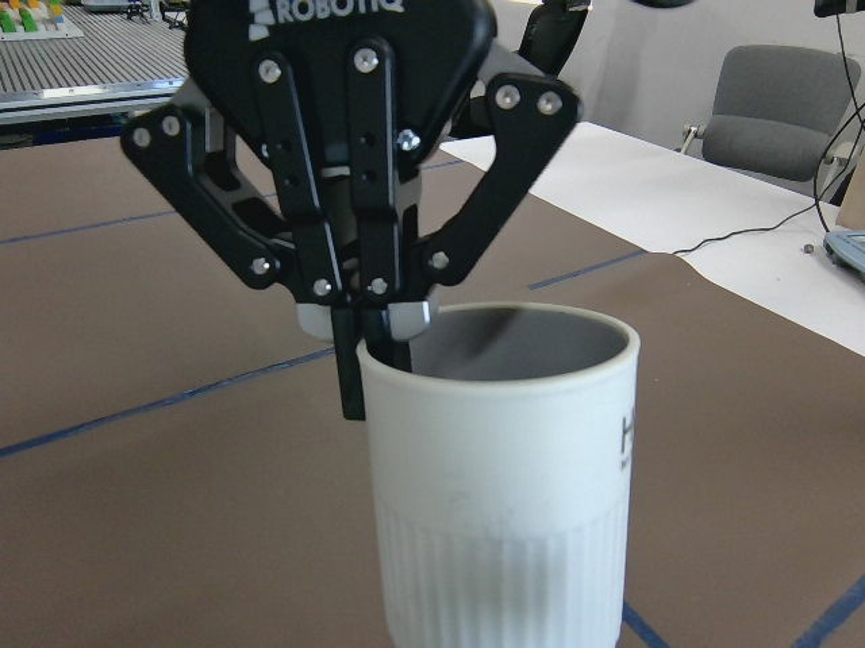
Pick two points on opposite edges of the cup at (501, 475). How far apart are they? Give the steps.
Actual size ~ 7.5 cm
Endpoints: (372, 475), (630, 475)
Size in the image = 630 - 372 = 258 px
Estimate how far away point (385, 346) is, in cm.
18.8
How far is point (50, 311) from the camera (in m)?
0.627
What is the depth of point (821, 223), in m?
1.144
